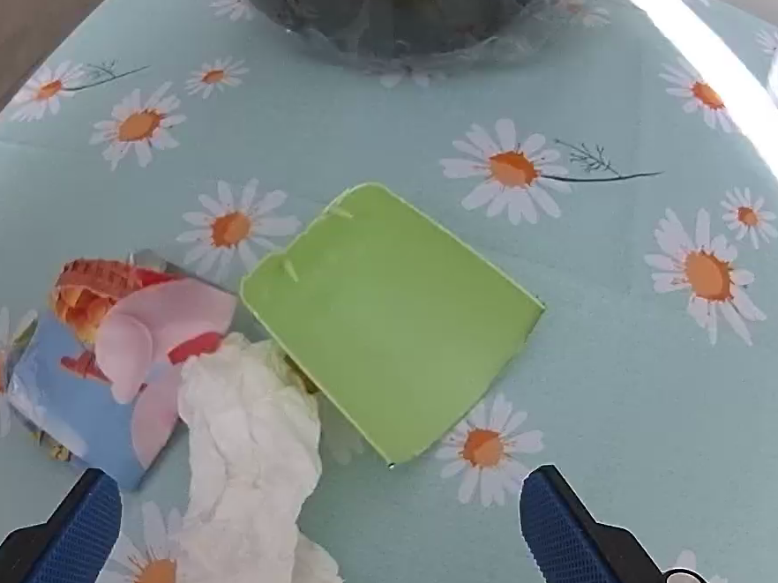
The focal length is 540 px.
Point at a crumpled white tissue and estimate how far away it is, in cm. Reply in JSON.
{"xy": [306, 551], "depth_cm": 16.1}
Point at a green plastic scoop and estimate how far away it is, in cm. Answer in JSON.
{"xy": [395, 313], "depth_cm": 18.8}
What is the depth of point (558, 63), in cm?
26.1
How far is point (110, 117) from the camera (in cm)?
29.4
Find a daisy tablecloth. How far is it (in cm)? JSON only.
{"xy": [624, 358], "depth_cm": 18.9}
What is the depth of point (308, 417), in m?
0.173
